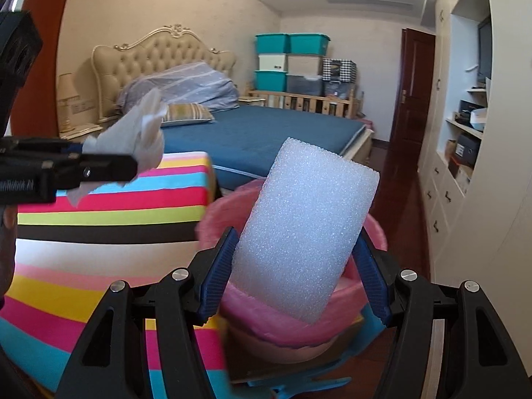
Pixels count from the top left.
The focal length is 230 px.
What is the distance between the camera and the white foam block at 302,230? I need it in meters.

0.099 m.

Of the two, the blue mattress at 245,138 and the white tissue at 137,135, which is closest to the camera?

The white tissue.

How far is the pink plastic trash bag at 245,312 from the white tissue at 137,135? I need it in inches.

6.9 in.

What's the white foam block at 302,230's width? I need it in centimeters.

5.1 cm.

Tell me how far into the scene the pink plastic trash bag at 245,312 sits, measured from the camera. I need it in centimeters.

18.1 cm.

